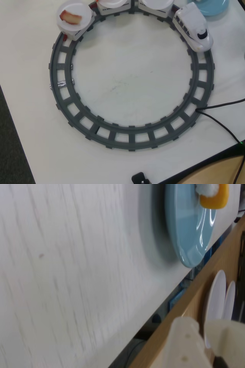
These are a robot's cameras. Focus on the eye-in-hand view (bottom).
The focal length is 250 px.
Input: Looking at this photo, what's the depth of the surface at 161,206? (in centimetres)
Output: Around 36.0 centimetres
